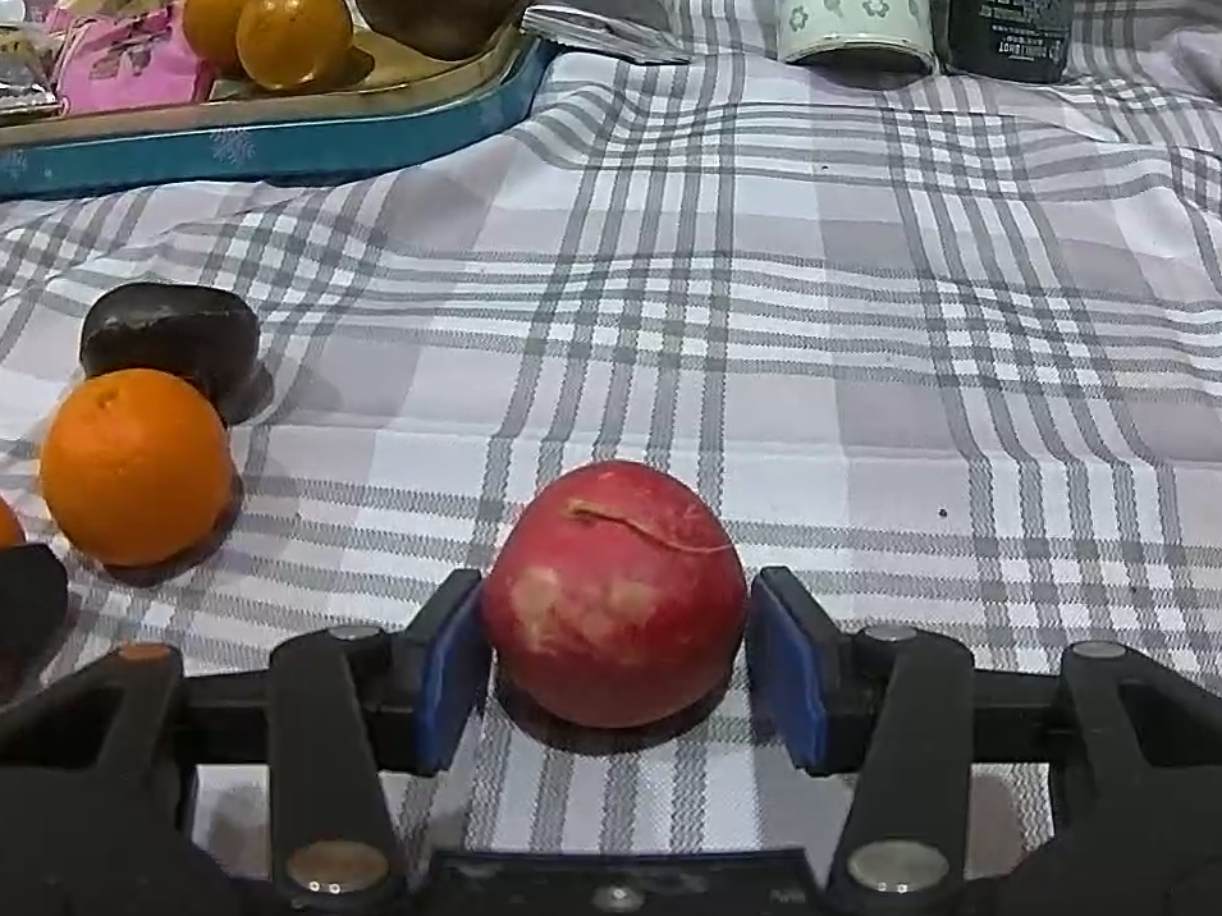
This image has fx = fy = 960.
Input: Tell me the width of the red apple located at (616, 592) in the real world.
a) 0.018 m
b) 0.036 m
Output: b
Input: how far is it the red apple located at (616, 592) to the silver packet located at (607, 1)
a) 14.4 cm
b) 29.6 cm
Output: b
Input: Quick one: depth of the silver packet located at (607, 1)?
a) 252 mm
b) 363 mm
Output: b
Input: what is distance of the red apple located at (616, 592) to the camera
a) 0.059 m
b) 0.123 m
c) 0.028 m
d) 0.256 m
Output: b
